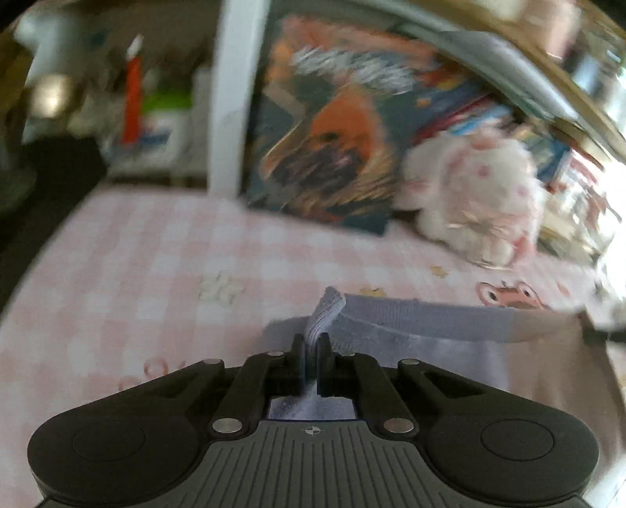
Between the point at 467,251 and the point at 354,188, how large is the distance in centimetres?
17.6

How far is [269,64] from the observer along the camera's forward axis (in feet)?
0.828

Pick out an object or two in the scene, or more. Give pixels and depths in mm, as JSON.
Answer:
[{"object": "pink checked cloth", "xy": [129, 250], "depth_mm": 240}]

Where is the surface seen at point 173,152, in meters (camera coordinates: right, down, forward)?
(-0.199, -0.166, 0.355)

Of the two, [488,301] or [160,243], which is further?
[488,301]

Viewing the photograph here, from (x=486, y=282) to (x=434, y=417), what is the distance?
33.4 cm

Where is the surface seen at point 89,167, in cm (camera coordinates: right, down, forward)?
(-29.7, -13.6, 28.6)

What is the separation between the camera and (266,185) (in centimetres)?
31.5

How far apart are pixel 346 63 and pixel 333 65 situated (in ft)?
0.044

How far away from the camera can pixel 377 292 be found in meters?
0.273

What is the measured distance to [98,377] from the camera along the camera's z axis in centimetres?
14.9

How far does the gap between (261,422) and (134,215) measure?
0.304 metres

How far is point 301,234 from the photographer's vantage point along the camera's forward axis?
12.41 inches

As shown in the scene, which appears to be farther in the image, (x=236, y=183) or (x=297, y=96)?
(x=236, y=183)

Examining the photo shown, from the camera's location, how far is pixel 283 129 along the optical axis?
0.286 m

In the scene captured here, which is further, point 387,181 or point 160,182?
point 160,182

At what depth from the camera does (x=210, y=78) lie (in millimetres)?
299

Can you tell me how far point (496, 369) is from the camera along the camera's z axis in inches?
8.14
